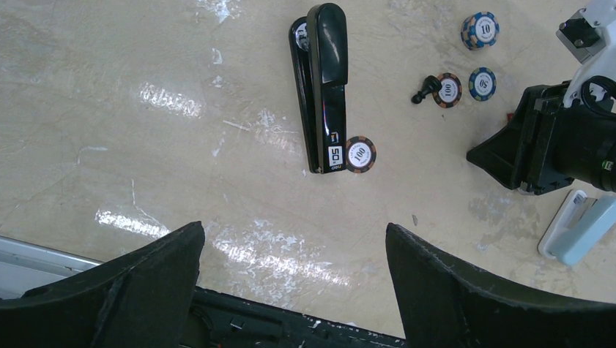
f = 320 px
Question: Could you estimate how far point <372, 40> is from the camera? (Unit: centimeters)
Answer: 33.2 cm

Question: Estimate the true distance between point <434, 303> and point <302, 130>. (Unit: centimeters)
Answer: 24.7 cm

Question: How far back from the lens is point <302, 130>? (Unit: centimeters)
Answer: 32.0 cm

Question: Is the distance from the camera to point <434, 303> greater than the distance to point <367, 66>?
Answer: no

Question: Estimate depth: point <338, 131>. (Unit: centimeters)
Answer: 28.4 cm

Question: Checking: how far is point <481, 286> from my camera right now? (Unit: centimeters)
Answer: 7.4 cm

